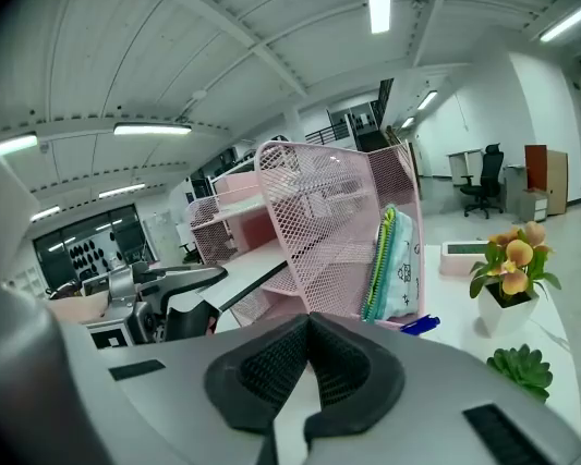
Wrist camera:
<question>Is it the surface at [265, 306] or the surface at [350, 305] that's farther from the camera?
1) the surface at [265, 306]
2) the surface at [350, 305]</question>
<answer>1</answer>
<question>Between the surface at [224, 107] and the surface at [297, 208], which is at greater depth?
1) the surface at [224, 107]
2) the surface at [297, 208]</question>
<answer>1</answer>
<question>What's the distance to the surface at [280, 169] from the camera position?
1) 13 cm
2) 6 cm
3) 3 cm
4) 2 cm</question>
<answer>1</answer>
